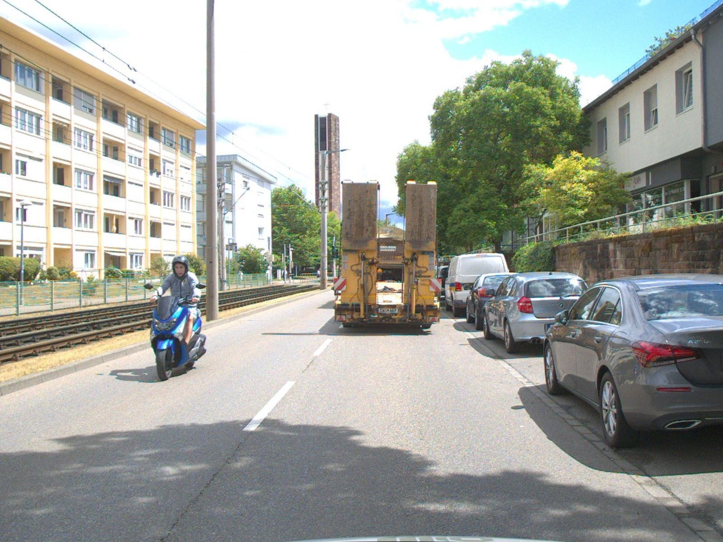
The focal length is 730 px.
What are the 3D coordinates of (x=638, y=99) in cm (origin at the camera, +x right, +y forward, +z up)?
(943, 2441, 556)

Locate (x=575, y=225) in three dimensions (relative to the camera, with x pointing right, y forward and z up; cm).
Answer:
(562, 1889, 113)

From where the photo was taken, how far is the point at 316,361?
1223 cm

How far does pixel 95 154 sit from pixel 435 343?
43.8 meters

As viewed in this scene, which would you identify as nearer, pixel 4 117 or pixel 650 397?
pixel 650 397

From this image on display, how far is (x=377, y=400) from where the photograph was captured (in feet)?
28.2

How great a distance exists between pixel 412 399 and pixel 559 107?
22.2 m

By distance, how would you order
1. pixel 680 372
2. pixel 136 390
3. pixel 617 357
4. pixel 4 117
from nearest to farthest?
pixel 680 372, pixel 617 357, pixel 136 390, pixel 4 117

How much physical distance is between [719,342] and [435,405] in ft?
12.2

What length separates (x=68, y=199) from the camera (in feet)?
160

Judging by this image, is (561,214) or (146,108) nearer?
(561,214)

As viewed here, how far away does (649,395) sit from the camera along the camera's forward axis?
225 inches

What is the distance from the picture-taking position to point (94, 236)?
2063 inches

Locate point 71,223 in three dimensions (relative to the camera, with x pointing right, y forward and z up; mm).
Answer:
(-19212, 49455, 3027)

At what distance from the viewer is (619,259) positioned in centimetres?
1478

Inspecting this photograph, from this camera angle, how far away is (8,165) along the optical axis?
142 ft

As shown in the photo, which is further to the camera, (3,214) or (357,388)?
(3,214)

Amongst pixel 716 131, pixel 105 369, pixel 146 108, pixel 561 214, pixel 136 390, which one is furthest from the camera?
pixel 146 108

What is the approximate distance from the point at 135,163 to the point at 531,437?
56.6 meters

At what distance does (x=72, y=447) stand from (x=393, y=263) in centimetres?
2196

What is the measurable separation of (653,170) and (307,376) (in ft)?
58.2

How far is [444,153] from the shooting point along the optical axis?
29912 mm

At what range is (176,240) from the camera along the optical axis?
6648 centimetres
